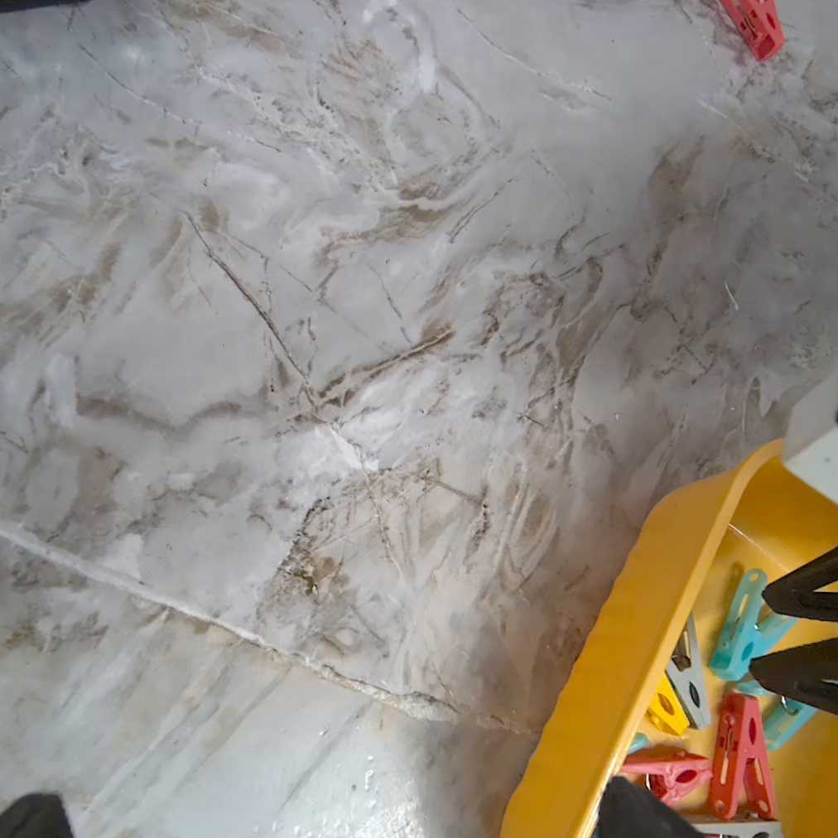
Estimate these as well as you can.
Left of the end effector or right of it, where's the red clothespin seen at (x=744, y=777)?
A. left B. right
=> B
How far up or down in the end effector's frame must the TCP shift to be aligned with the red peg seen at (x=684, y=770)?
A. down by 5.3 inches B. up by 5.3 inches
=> A
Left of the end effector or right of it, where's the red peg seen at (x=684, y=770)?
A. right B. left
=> A
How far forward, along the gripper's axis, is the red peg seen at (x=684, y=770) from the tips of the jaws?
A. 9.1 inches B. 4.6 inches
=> B
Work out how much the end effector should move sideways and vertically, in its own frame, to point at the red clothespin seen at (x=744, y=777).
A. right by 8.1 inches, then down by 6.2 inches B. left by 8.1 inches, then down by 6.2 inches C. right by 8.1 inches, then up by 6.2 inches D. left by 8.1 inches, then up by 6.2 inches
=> A
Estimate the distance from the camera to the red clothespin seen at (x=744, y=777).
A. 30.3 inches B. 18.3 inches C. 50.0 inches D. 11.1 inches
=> D
